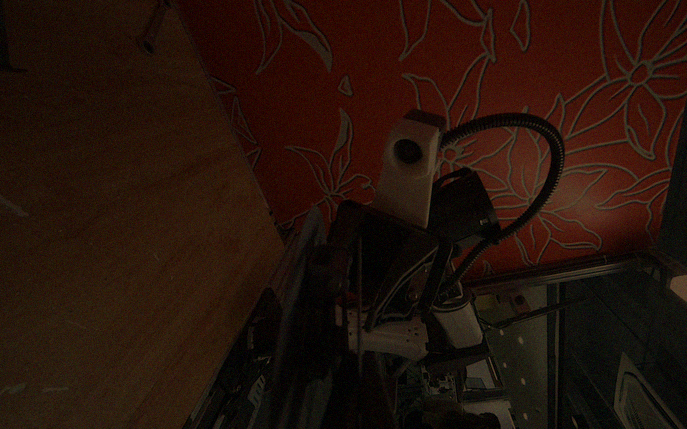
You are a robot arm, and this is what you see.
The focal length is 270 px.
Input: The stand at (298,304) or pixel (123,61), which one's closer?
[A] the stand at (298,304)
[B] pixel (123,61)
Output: A
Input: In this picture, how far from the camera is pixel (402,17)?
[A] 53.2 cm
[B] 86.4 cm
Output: A
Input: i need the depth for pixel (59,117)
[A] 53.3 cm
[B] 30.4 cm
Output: B
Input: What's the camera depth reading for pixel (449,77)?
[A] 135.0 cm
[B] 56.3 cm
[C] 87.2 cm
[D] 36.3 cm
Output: B
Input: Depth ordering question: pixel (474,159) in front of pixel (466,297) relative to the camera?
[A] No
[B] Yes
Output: A
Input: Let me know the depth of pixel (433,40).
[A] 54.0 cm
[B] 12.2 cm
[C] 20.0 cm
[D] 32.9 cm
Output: A
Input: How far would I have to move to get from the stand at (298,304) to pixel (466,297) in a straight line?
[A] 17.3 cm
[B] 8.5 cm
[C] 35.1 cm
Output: C
